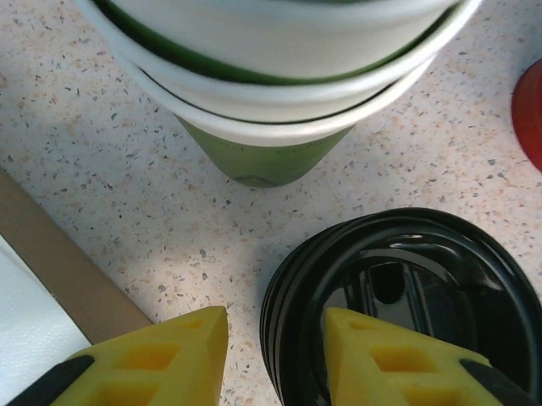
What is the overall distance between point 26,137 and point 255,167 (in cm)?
14.3

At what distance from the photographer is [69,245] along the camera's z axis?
15.7 centimetres

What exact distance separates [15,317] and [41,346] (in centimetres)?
1.7

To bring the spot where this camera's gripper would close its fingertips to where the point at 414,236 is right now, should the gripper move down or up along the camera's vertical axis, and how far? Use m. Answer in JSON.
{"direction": "up", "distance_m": 0.023}

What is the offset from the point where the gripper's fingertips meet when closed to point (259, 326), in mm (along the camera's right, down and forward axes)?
(-7, 23, 59)

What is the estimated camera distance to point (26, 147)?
17.8 centimetres

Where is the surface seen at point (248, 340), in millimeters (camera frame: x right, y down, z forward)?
(-11, 69, 164)

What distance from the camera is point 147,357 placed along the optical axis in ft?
0.232

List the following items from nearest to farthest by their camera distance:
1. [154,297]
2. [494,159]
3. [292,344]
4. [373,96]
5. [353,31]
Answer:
[353,31] → [373,96] → [292,344] → [154,297] → [494,159]

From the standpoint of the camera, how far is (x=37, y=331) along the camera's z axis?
0.138m

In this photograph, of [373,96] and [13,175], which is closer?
[373,96]

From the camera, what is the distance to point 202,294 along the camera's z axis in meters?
0.167

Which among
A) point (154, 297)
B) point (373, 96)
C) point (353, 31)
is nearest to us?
point (353, 31)

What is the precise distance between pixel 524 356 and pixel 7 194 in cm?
21.5

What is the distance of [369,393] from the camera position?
0.054 metres

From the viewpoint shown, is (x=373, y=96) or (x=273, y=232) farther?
(x=273, y=232)

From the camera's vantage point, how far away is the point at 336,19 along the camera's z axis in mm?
42

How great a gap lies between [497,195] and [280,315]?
0.155 meters

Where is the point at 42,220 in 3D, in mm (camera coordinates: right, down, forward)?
(-110, 9, 158)

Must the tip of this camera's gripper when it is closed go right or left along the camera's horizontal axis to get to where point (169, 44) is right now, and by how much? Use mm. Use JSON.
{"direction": "left", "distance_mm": 18}

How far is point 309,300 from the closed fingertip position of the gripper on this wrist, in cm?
1.2

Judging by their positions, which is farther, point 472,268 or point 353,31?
point 472,268

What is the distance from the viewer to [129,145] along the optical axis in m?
0.180

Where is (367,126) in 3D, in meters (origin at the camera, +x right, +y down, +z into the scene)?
(0.055, -0.044, 0.188)

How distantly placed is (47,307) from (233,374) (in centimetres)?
9.0

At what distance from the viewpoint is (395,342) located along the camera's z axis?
7.0 cm

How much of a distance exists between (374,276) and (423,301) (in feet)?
0.072
